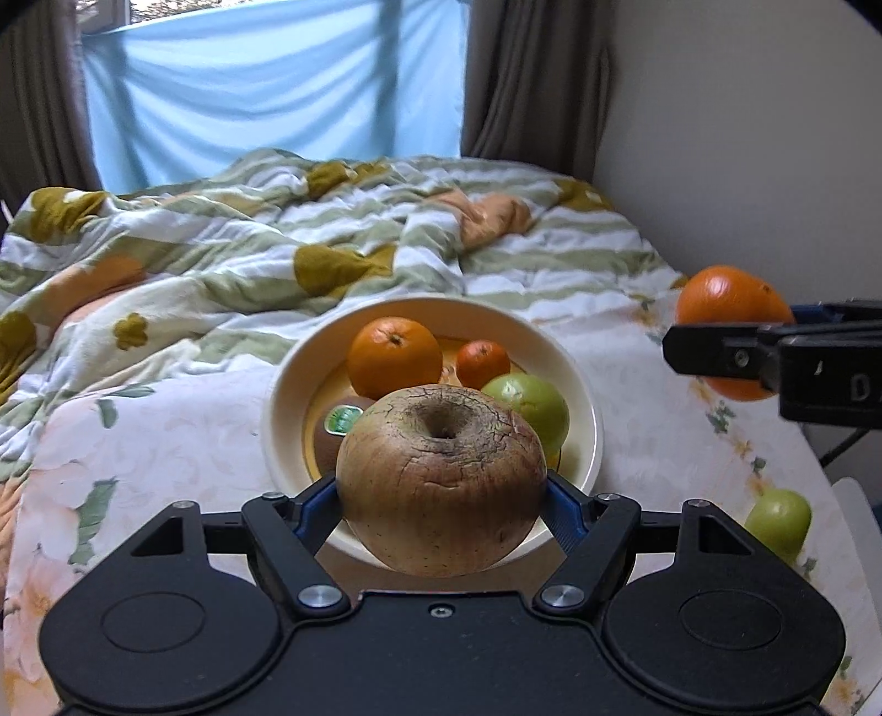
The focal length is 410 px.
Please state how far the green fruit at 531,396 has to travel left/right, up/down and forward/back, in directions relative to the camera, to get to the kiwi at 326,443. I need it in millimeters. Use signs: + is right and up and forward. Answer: (-105, -23, -13)
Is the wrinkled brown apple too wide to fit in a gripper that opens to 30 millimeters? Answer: yes
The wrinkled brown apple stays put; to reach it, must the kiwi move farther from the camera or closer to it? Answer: closer
